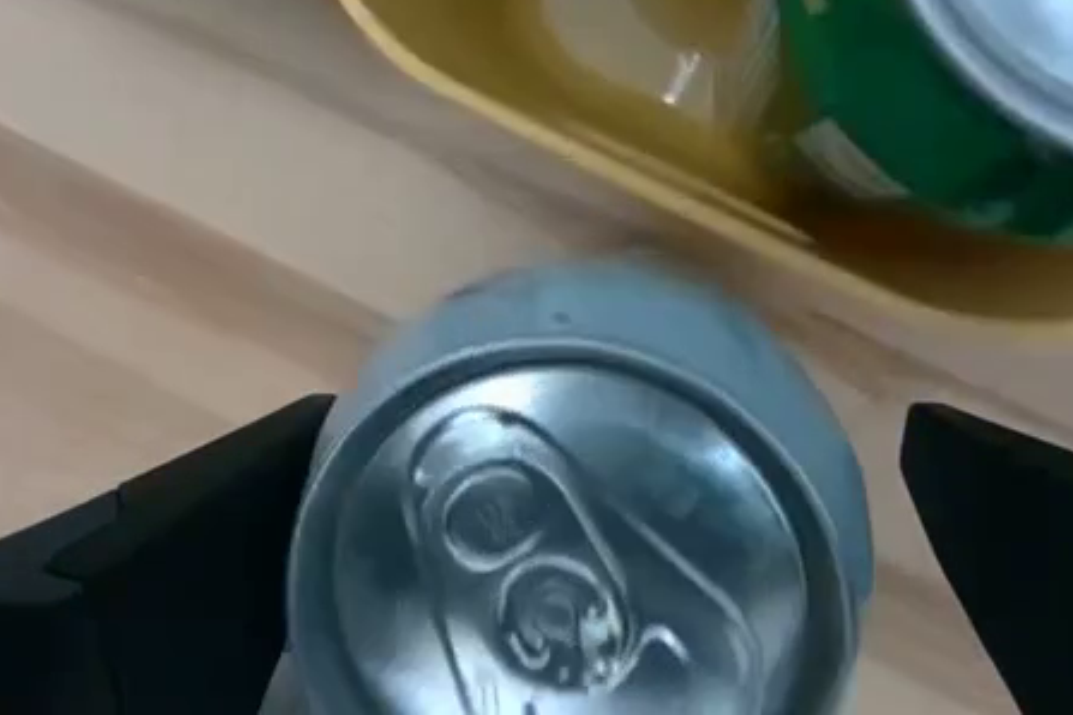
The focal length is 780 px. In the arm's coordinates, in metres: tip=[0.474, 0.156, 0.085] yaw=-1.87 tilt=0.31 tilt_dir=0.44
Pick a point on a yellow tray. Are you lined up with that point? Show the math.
Yellow tray: at (478, 1)
Spot straight below the gripper: (624, 421)
Gap right in the image ≈ -0.039 m
Gap up in the image ≈ 0.072 m
Image right, in the arm's axes = (cos(yaw), sin(yaw)) = (cos(-1.87), sin(-1.87)) = (-0.295, -0.956)
Image up, in the arm's axes = (-sin(yaw), cos(yaw)) = (0.956, -0.295)
Move = gap right × image right + gap up × image up = -0.039 × (-0.295, -0.956) + 0.072 × (0.956, -0.295) = (0.080, 0.016) m
Target = tip + move = (0.474, 0.156) + (0.080, 0.016) = (0.554, 0.172) m
Length of the move = √(0.080² + 0.016²) = 0.082 m
Lined up (within 0.02 m)? 0.082 ≥ 0.02, so no
